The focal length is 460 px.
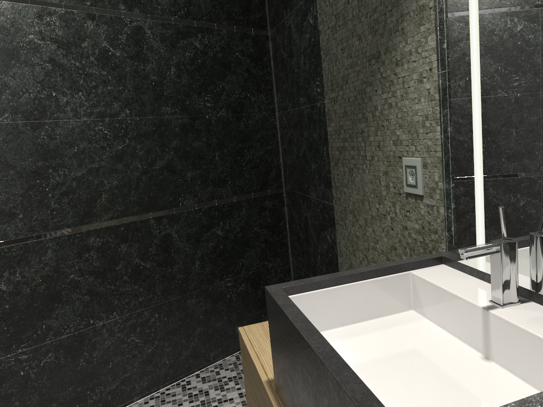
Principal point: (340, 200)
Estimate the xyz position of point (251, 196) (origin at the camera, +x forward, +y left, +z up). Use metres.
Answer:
(3.24, 0.63, 0.03)

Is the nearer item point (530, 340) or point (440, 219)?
point (530, 340)

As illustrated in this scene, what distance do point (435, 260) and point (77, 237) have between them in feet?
6.31

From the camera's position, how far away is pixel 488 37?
3.82 feet

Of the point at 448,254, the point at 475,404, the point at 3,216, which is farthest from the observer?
the point at 3,216

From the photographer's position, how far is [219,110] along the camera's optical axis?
9.92 feet

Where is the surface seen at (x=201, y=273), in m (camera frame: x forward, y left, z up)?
(2.98, 0.90, -0.47)

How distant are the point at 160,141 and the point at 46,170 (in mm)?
624

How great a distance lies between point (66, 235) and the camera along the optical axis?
7.80ft

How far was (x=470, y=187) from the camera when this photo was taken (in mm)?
1313

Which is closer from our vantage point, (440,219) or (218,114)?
(440,219)

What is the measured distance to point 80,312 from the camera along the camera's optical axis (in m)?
2.45

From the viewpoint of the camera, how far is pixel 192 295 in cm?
294

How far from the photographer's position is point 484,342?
1.14 metres

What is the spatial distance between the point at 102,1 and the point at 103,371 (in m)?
2.00

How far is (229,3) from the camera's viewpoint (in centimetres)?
304

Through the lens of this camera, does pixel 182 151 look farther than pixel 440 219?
Yes

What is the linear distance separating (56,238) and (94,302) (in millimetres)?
405

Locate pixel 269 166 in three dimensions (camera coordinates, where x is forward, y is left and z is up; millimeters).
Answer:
(3356, 517, 242)

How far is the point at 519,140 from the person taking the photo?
1111 millimetres

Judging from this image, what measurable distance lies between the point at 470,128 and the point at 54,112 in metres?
2.08

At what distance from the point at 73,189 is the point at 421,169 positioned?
184 centimetres

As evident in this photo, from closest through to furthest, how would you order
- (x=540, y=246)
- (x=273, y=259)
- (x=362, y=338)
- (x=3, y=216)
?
1. (x=540, y=246)
2. (x=362, y=338)
3. (x=3, y=216)
4. (x=273, y=259)
